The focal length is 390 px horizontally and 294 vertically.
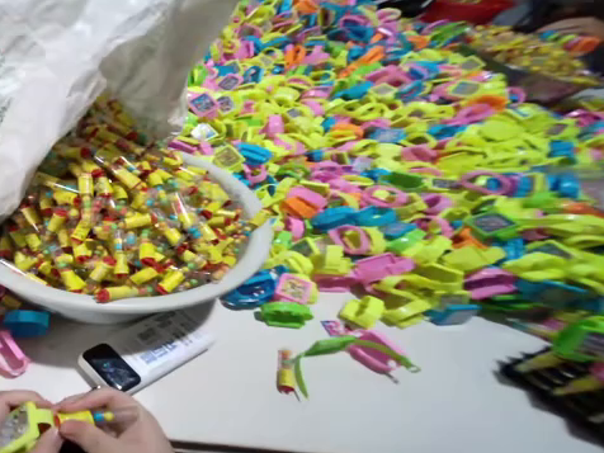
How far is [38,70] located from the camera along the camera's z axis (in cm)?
25.5

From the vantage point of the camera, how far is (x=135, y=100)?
455 mm

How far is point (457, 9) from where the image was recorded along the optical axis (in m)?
2.072

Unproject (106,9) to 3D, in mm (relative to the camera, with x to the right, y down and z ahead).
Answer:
(-121, -206, 265)

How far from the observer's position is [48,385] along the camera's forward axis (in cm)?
32.5

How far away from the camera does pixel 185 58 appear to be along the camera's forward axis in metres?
0.418

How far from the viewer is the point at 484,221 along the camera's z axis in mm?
718

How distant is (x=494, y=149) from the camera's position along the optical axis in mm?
939

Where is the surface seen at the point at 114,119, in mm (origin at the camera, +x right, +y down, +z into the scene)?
(-184, -165, 424)

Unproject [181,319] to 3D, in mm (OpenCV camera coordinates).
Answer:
(-114, 137, 442)

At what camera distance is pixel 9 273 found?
11.42 inches

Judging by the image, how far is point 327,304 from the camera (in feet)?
1.949
